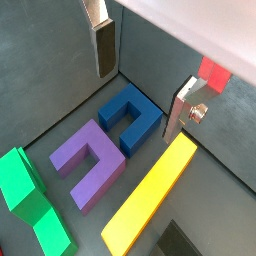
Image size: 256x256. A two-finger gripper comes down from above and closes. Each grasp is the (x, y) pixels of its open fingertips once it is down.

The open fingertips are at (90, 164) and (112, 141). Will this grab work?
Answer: Yes

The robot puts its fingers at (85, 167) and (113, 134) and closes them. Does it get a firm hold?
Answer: Yes

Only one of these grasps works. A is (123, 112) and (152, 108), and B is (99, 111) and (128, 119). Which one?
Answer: B

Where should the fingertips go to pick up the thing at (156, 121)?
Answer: [[130, 122], [160, 135]]

